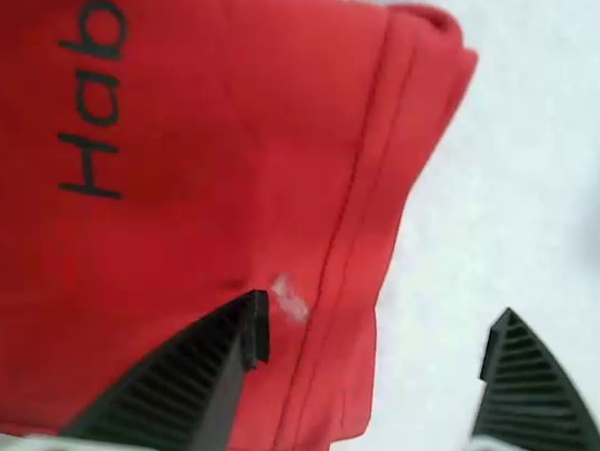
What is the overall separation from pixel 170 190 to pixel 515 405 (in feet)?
0.328

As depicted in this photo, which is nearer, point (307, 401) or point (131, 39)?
point (131, 39)

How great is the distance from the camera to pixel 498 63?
0.135 m

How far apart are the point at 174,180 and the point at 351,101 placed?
0.053 m

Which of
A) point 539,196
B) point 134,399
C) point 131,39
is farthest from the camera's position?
point 539,196

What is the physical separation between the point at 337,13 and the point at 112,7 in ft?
0.179

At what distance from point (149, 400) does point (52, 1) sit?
97 millimetres

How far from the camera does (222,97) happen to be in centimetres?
12.9

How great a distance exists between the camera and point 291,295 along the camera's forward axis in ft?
0.486

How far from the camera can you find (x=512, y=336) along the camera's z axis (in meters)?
0.109

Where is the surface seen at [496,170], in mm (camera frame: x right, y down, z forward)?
(58, -16, 146)

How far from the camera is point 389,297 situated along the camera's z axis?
0.165 metres

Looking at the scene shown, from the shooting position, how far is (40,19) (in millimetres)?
122

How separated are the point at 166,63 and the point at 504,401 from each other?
10.9cm

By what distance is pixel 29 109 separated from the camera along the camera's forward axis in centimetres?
13.1

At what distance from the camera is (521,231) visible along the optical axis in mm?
154

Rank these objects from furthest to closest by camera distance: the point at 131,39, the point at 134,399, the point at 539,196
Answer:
the point at 539,196
the point at 131,39
the point at 134,399

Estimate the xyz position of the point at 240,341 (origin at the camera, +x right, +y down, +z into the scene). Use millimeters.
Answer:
(-14, 27, 114)

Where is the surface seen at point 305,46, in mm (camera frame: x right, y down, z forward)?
(1, -44, 123)

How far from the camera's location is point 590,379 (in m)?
0.174

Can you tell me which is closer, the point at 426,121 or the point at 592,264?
the point at 426,121

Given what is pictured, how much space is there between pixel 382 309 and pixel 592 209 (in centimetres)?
7.1

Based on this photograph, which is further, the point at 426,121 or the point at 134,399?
the point at 426,121
